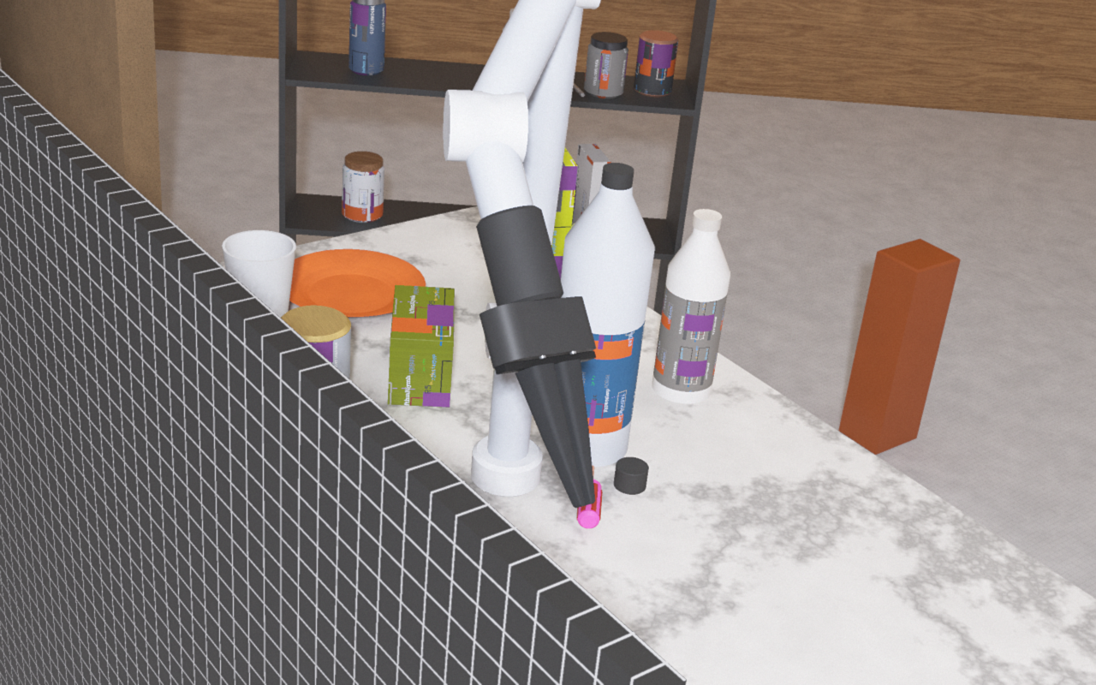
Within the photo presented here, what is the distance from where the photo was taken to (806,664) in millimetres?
1287

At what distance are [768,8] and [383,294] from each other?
313.0 cm

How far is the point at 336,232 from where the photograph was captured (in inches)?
114.28

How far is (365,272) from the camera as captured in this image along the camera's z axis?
1.849 meters

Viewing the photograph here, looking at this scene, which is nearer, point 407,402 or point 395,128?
point 407,402

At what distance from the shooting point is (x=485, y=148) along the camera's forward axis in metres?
1.102

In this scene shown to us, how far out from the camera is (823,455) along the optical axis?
5.190ft

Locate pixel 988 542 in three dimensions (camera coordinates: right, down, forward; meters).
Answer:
(0.435, 0.197, 1.469)

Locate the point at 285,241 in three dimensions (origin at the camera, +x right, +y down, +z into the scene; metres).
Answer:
(-0.295, -0.113, 1.672)

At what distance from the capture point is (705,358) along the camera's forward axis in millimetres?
1629

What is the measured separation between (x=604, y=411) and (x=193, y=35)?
3512 millimetres

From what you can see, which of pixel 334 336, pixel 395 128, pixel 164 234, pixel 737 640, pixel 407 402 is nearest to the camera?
pixel 164 234

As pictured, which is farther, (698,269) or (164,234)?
(698,269)

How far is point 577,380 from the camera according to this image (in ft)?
3.626

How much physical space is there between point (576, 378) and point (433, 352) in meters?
0.483

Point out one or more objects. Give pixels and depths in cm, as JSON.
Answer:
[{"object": "plate", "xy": [351, 281], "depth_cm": 183.0}, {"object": "bottle", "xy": [612, 305], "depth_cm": 143.5}]

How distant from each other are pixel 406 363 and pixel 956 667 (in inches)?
24.86

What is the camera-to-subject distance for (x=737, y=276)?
3606 millimetres
